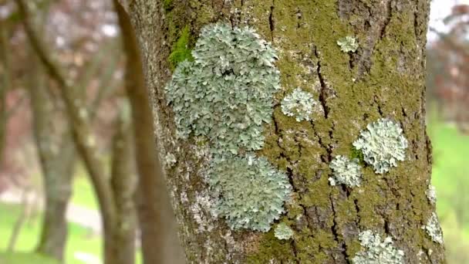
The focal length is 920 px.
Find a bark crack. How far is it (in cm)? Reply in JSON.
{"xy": [322, 86], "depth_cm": 90.8}
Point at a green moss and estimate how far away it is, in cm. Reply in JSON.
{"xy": [181, 49], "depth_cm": 93.3}
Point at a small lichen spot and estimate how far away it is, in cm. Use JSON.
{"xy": [382, 144], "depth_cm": 91.1}
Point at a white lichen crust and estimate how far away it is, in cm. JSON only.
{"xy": [225, 88], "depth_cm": 91.2}
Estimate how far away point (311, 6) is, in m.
0.916
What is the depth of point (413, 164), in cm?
93.2
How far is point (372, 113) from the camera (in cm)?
91.3
